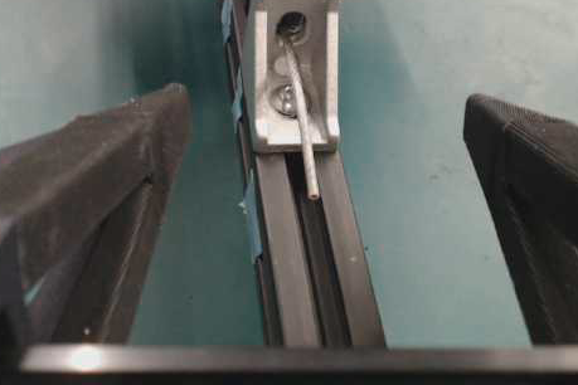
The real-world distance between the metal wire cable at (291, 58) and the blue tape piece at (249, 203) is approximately 34 millimeters.
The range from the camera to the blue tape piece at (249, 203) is 178 millimeters.
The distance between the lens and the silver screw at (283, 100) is 180 millimeters.
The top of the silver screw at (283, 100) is 41 millimeters above the table.
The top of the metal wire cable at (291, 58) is 45 millimeters above the table.
